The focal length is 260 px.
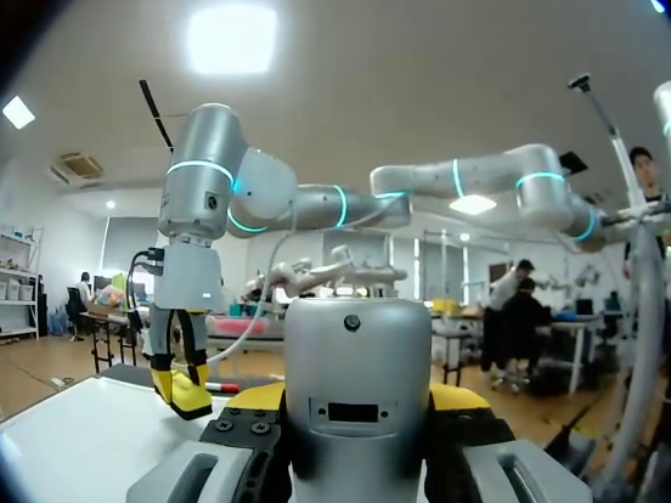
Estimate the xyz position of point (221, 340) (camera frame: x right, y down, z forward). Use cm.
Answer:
(-61.4, 45.6, 121.5)

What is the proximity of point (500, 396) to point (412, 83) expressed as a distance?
3040mm

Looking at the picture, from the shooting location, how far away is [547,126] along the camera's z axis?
171.8cm

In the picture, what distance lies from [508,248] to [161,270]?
5.700 metres

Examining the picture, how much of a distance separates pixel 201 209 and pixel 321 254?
4.870 m

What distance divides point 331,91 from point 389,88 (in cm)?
49.2

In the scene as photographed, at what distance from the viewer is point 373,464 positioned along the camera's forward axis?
60 millimetres

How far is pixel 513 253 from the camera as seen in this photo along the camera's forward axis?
429.6cm

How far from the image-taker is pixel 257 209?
1.168 feet

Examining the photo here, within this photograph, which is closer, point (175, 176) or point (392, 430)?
point (392, 430)

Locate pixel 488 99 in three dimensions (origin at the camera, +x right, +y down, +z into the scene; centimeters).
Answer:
(127.8, -139.6, 168.3)

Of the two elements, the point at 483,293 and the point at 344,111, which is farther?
the point at 483,293

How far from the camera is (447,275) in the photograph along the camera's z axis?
472.3 cm

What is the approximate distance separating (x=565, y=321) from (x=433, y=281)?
118.29 inches

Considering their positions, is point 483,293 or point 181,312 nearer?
point 181,312

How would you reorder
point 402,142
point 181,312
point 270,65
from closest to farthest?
point 181,312 < point 270,65 < point 402,142

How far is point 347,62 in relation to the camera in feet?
5.187

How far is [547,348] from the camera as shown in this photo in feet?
7.120

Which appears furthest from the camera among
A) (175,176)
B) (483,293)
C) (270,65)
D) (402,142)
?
(483,293)

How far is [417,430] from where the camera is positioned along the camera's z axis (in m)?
0.067

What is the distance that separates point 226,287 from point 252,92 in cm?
341.7

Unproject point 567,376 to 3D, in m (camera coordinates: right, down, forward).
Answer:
(2.543, 1.333, 1.718)

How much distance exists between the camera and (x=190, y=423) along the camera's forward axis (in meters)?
0.274
